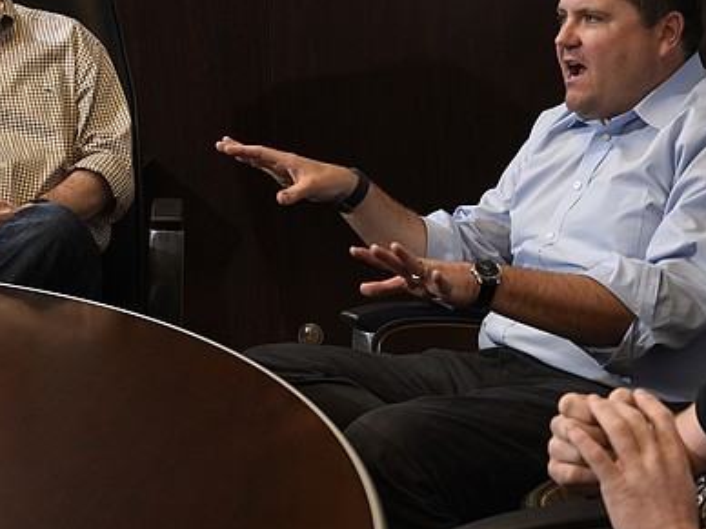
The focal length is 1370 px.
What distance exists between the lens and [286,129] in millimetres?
3502

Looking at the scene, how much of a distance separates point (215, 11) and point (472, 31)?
2.08 ft

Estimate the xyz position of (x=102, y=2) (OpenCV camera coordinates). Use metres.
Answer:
(-0.51, -0.53, 2.87)

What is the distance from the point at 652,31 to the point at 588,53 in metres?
0.11

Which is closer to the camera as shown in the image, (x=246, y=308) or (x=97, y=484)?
(x=97, y=484)

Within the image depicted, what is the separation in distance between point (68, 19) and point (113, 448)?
171cm

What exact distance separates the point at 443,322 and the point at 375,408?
0.68 feet

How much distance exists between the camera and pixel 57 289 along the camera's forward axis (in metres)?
2.54

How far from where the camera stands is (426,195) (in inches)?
140

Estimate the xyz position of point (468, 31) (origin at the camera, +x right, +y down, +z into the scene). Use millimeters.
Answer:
(291, -584, 3445)

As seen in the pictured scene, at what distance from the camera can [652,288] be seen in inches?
75.6

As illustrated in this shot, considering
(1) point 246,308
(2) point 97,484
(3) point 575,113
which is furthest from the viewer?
(1) point 246,308

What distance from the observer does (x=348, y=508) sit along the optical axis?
1.19 metres

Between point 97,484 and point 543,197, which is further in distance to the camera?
point 543,197

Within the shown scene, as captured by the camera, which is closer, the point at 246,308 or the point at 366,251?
the point at 366,251

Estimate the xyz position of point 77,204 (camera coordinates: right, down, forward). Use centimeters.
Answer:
(-54, -12, 277)

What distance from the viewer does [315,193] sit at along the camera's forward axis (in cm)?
232

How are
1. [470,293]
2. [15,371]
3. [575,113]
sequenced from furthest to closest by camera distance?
[575,113] > [470,293] > [15,371]

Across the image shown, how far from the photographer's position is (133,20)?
11.3ft

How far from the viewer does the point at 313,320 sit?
363cm

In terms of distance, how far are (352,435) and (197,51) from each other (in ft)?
5.93

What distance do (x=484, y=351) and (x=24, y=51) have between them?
1211mm

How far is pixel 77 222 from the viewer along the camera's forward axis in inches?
102
